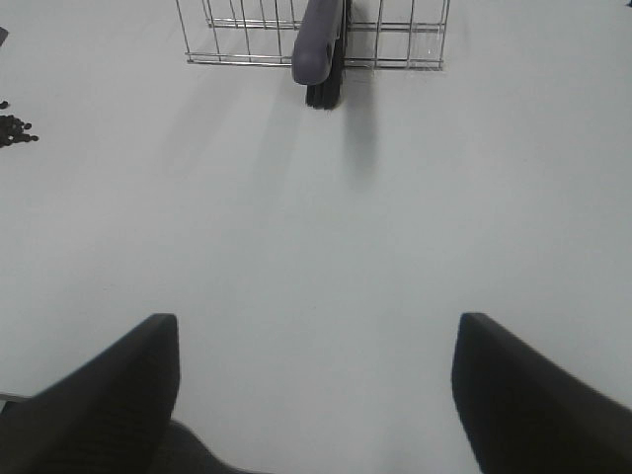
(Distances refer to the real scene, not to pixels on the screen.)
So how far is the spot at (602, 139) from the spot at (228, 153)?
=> 36.0 centimeters
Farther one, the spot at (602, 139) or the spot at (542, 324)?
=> The more distant is the spot at (602, 139).
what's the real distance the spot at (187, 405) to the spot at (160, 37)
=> Best guess: 46.5 centimeters.
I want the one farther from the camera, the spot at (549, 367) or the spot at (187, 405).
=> It's the spot at (187, 405).
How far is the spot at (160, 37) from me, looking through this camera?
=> That's 61.8 centimeters.
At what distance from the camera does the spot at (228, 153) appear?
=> Roughly 48.4 centimeters.
